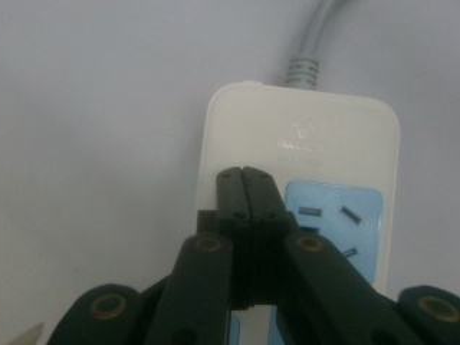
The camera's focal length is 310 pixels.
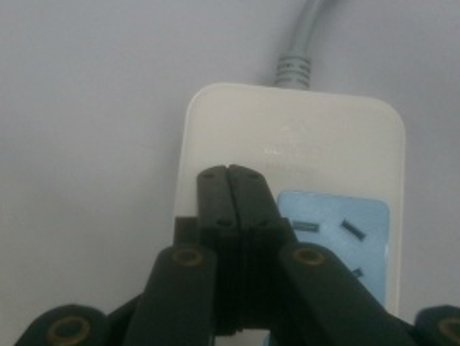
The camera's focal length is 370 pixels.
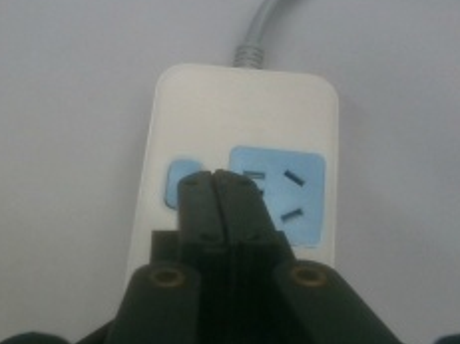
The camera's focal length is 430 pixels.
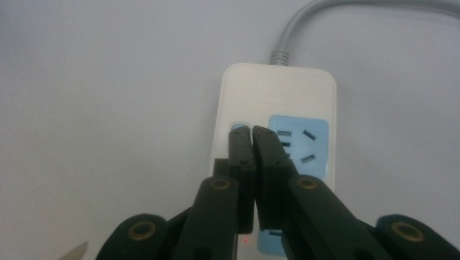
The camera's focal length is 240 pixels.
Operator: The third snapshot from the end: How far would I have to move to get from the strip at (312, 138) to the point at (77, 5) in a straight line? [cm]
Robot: 11.4 centimeters
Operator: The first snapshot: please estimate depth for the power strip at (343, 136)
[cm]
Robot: 11.6 centimeters
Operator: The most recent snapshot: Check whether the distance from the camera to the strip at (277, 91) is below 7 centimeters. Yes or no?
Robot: no
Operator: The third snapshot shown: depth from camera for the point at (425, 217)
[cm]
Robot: 19.1 centimeters
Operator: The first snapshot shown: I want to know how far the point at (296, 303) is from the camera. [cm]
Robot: 6.5 centimeters
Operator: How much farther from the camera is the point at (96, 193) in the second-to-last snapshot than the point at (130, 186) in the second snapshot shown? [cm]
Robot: 3.9 centimeters
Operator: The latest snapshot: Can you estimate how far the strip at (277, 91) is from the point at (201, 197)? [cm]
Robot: 9.9 centimeters
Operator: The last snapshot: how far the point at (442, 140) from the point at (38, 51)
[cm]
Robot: 31.6 centimeters
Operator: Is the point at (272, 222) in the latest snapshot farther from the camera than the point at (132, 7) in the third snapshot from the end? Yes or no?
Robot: no
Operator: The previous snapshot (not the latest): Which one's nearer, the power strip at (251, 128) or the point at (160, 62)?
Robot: the power strip at (251, 128)
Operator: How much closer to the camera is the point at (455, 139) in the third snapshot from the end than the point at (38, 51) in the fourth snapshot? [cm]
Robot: 4.0 centimeters
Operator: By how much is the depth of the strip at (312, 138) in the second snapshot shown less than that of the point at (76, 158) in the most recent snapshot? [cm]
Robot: 5.0 centimeters
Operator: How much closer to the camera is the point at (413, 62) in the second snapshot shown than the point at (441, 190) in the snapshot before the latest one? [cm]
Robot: 3.7 centimeters
